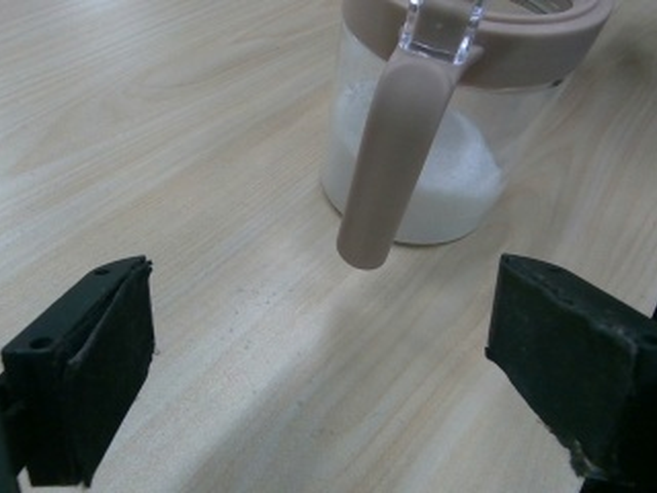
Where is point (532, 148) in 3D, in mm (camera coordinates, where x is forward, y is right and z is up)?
(244, 106, 51)

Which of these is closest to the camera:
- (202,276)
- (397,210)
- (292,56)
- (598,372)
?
(598,372)

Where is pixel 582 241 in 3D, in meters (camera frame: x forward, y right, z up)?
(0.204, 0.109, 0.002)

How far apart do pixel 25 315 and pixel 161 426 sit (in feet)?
0.210

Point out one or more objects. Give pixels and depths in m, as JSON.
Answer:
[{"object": "beige latch", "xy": [391, 155], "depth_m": 0.119}]

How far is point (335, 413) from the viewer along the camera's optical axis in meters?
0.140

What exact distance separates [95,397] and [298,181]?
150mm

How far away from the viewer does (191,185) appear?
0.636 ft

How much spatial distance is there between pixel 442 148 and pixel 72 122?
0.587 feet

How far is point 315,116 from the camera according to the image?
240 millimetres

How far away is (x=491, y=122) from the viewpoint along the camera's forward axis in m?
0.144

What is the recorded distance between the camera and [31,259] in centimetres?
15.8

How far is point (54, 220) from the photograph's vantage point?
17.1cm

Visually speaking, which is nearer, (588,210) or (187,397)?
(187,397)

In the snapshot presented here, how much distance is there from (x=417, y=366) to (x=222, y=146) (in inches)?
5.31

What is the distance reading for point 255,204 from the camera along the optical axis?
0.193 m

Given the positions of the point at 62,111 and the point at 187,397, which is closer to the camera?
the point at 187,397

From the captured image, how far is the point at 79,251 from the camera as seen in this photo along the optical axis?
0.164m
